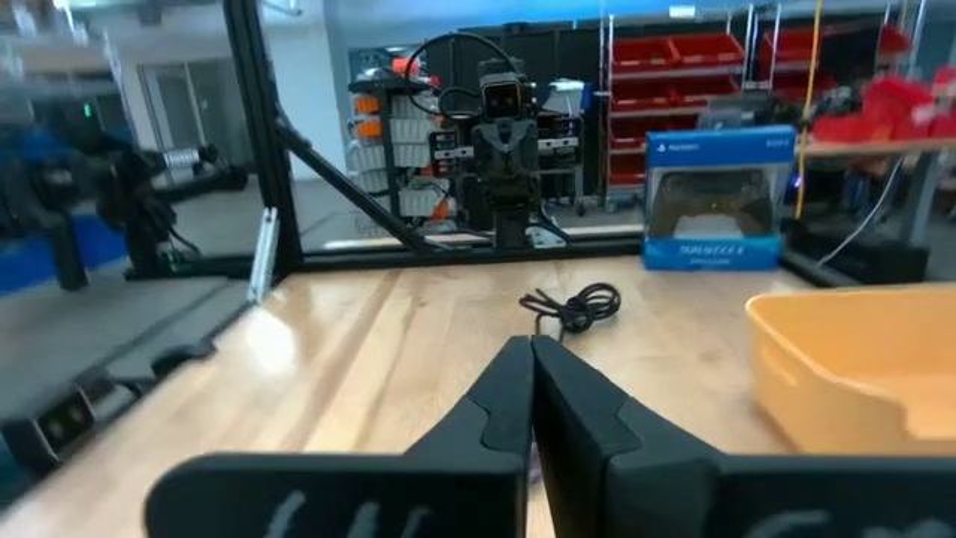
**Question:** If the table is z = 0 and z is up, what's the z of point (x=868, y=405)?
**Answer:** ~75 millimetres

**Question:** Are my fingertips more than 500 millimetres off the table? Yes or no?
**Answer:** no

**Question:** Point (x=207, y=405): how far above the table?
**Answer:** ~0 millimetres

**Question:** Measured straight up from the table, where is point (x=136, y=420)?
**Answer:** ~0 millimetres

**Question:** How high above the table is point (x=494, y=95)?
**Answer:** ~242 millimetres

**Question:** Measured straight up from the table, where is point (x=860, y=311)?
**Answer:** ~65 millimetres

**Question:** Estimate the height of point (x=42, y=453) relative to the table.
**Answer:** ~23 millimetres

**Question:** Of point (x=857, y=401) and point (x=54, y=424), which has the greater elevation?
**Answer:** point (x=857, y=401)

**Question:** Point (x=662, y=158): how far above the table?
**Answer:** ~152 millimetres

